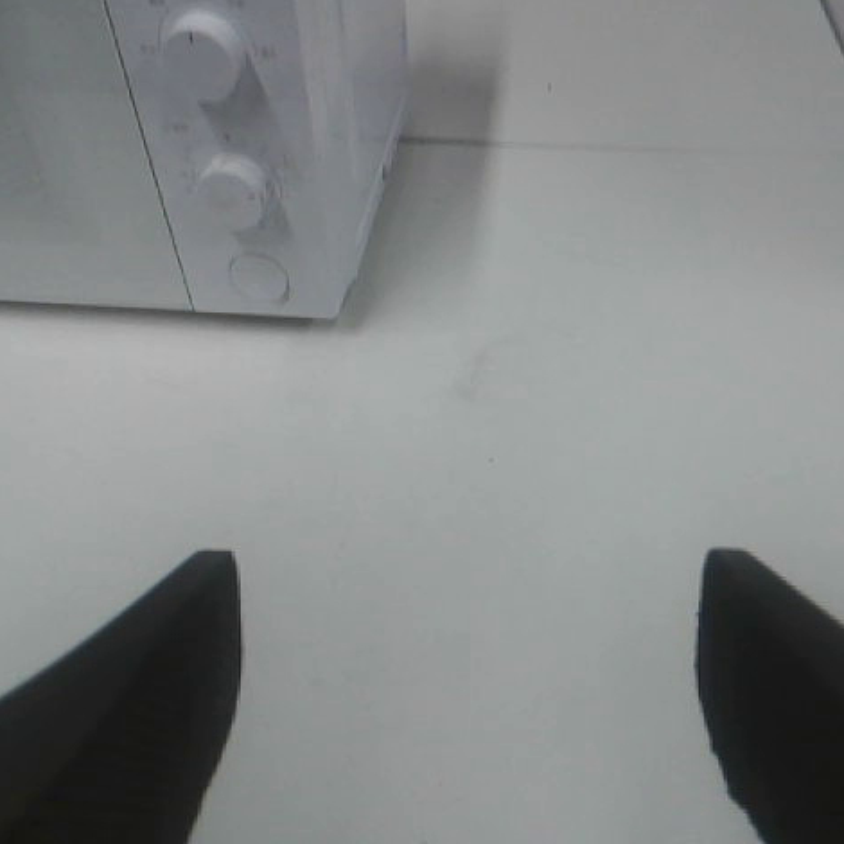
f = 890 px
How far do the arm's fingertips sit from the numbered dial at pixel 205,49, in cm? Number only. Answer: 37.5
